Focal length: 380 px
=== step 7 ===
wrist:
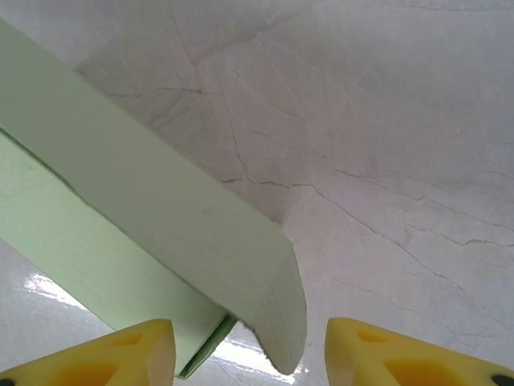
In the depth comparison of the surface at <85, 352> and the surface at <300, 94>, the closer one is the surface at <85, 352>.
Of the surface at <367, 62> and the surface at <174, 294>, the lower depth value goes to the surface at <174, 294>.
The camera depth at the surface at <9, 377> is 6 centimeters.
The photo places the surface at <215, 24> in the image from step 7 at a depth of 21 centimeters.
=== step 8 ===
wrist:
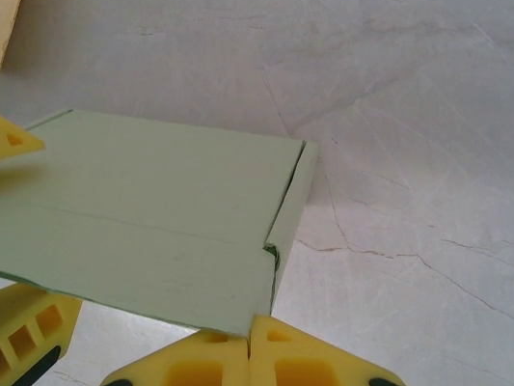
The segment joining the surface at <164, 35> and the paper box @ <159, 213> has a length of 16 centimeters.
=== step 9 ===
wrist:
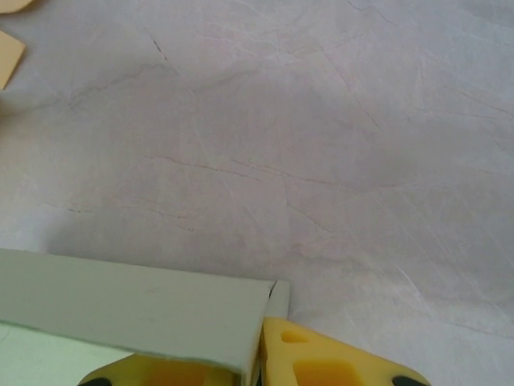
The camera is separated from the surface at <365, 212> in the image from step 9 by 20 centimeters.
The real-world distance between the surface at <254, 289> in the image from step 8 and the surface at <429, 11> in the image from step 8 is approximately 19 centimeters.
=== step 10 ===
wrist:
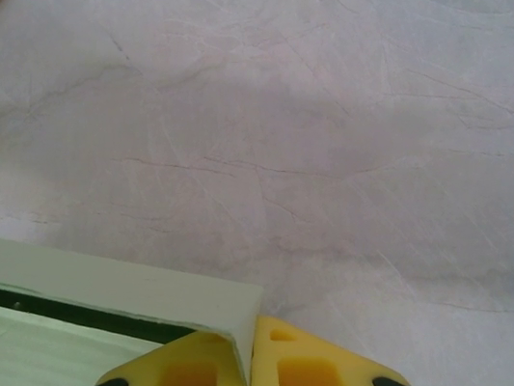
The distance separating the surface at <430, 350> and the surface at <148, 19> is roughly 24 centimeters.
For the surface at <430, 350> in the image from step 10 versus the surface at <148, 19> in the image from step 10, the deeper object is the surface at <148, 19> in the image from step 10.
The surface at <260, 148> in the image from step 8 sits 19 centimeters from the camera.
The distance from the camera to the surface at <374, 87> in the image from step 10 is 21 centimeters.
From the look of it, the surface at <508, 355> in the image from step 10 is 17 centimeters from the camera.
